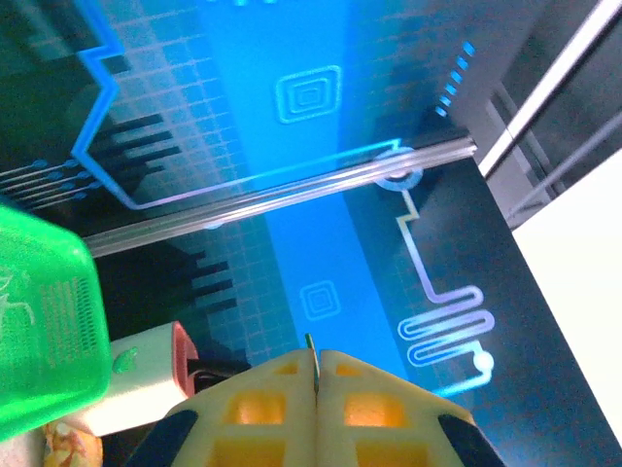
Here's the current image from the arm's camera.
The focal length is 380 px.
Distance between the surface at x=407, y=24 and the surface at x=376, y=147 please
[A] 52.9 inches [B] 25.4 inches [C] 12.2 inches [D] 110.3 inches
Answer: [C] 12.2 inches
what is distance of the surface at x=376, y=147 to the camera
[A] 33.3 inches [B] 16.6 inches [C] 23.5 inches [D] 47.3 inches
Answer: [A] 33.3 inches
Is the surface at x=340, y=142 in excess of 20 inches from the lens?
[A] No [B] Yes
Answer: [B] Yes
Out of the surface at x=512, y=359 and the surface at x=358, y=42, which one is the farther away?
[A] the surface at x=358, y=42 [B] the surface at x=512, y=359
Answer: [B] the surface at x=512, y=359
